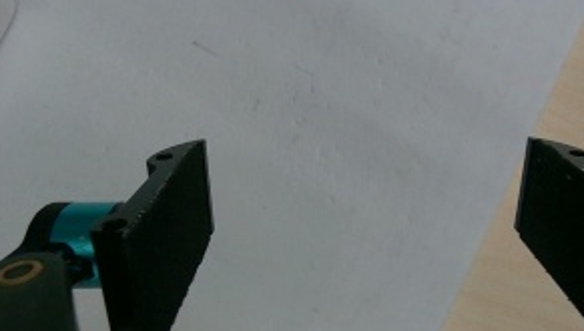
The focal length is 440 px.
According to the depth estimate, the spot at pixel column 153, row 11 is 0.23 m from the camera.
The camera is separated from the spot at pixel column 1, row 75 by 0.23 m.
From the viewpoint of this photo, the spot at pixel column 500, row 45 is 0.23 m away.
